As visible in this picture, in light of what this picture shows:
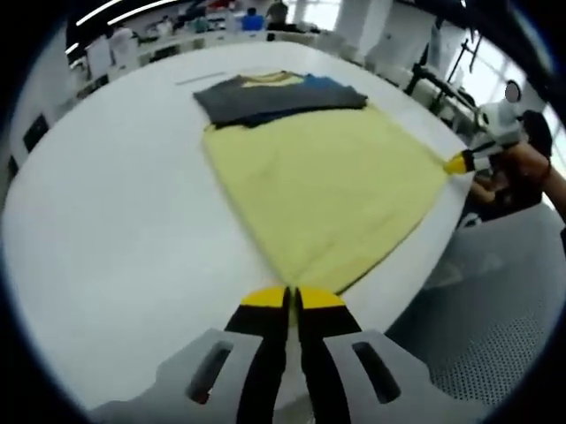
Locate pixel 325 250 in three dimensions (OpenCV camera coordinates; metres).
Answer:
(0.029, 0.034, 0.146)

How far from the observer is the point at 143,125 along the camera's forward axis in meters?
0.221

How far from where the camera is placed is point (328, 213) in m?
0.167

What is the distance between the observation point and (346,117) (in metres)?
0.275

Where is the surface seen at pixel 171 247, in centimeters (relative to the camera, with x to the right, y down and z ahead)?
(-10.0, 3.4, 13.3)

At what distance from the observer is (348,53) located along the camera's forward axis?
2.261 m

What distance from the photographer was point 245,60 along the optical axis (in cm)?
45.6

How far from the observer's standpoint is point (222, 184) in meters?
0.175

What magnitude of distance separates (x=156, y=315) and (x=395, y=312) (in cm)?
19.6

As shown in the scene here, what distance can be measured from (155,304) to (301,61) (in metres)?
0.725

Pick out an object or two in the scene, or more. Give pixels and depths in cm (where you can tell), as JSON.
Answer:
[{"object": "round white desk", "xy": [115, 230]}, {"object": "pale yellow cloth garment", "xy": [332, 181], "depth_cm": 18.9}]

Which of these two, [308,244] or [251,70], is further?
[251,70]

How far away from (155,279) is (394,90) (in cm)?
79.8

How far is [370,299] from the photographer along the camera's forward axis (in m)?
0.131

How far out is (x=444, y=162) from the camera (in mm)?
269

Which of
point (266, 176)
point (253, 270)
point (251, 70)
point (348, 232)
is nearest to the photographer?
point (253, 270)

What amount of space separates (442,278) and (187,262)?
0.821 feet
